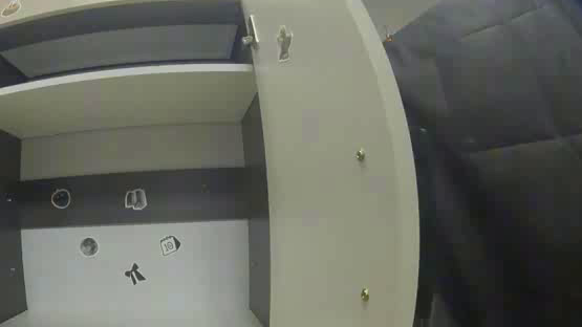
Input: Less than 30 inches from the camera: is that where pixel <138, 284> is? True or false?
Output: true
Input: How far does pixel <26, 179> lie from the point of view of this shot?
Output: 21.1 inches
Input: Now find how far pixel <141, 20> is from pixel <26, 179>.
Output: 17.4 inches
Input: Pixel <407, 323>: less than 10 inches from camera? True or false?
Output: true
Input: Camera-to-pixel <141, 20> range?
Output: 19.7 inches
Input: What's the straight distance from pixel <407, 323> over to pixel <258, 179>?
Output: 17.8 inches
